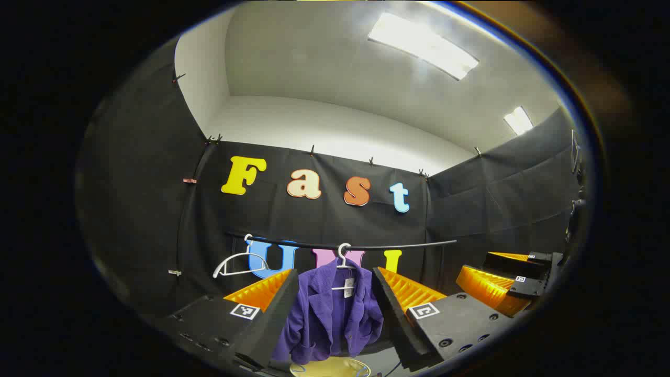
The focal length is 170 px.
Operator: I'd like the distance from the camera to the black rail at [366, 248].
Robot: 51.2 cm
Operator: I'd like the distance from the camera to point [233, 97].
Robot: 190.8 cm
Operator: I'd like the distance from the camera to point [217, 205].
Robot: 88.2 cm
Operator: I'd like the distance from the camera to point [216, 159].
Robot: 100.2 cm
